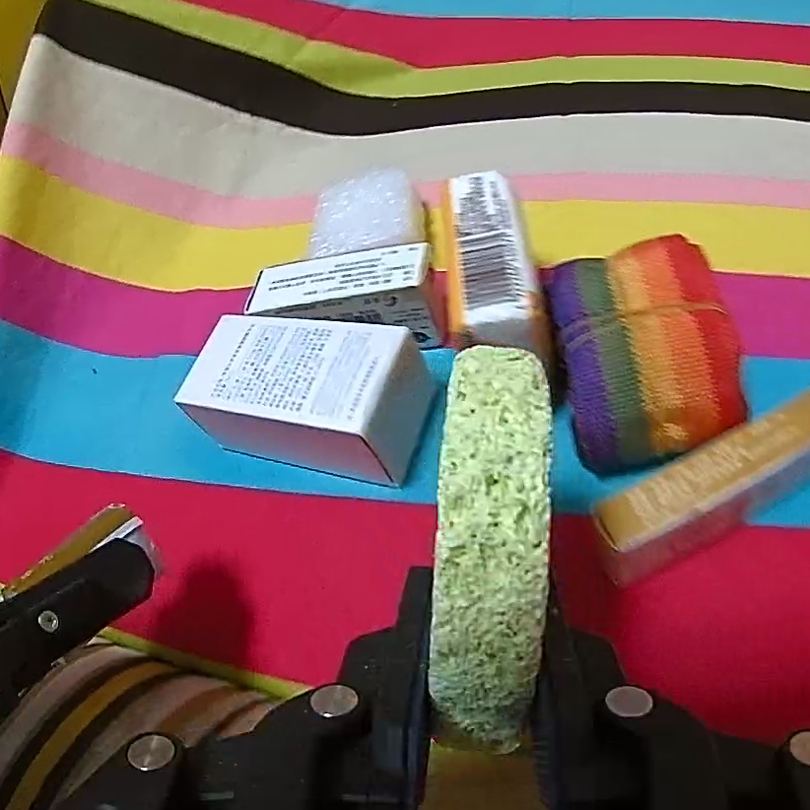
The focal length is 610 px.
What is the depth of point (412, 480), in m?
0.201
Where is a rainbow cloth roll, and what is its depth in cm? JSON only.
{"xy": [641, 350], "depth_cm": 16.9}
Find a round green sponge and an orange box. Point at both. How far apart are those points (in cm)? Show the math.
Round green sponge: pixel (493, 512), depth ≈ 9.1 cm
Orange box: pixel (490, 256), depth ≈ 17.5 cm
Offset across the image ≈ 6.3 cm
Depth offset = 17.5 − 9.1 = 8.4 cm
Straight-line distance = √(offset across the image² + depth offset²) = √(6.3² + 8.4²) = 10.5 cm
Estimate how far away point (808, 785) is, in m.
0.057
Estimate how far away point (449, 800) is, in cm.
12.2
